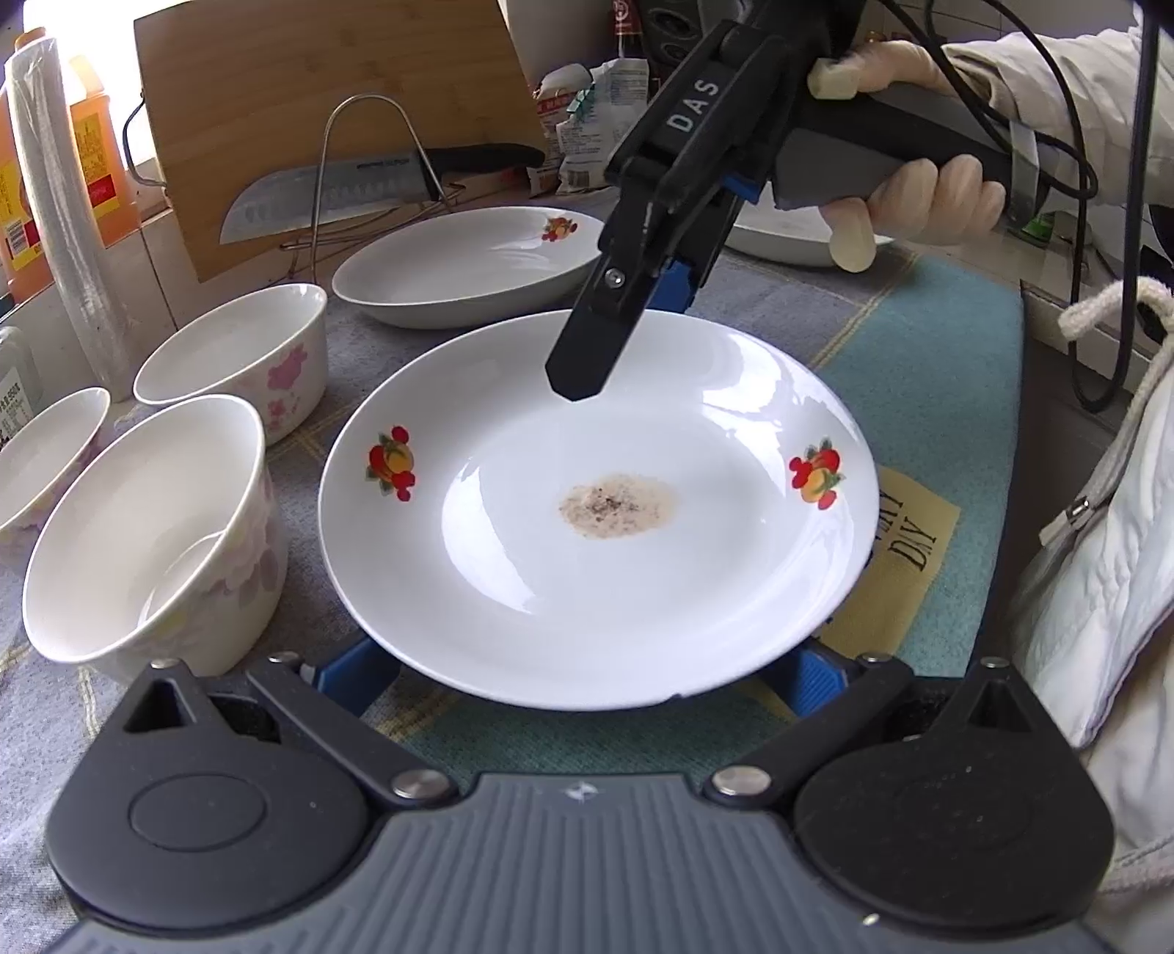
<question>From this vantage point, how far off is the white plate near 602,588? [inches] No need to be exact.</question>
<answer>~6 in.</answer>
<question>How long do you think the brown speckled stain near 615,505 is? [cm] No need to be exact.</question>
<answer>~4 cm.</answer>
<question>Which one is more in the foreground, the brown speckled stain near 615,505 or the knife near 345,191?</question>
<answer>The brown speckled stain.</answer>
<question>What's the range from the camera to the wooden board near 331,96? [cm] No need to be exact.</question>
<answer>~31 cm.</answer>
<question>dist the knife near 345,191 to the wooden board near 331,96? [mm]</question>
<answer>~90 mm.</answer>
